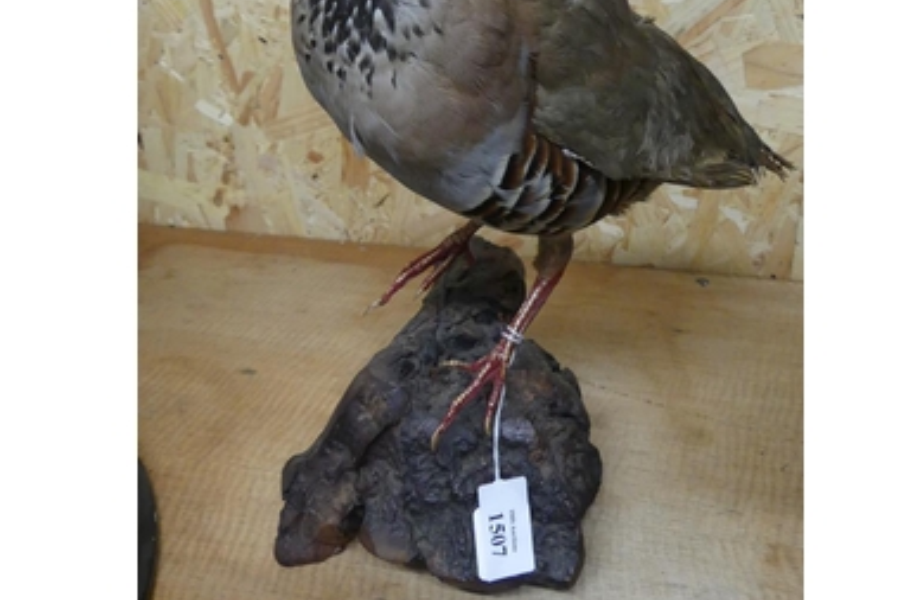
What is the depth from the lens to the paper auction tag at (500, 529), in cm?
41.7
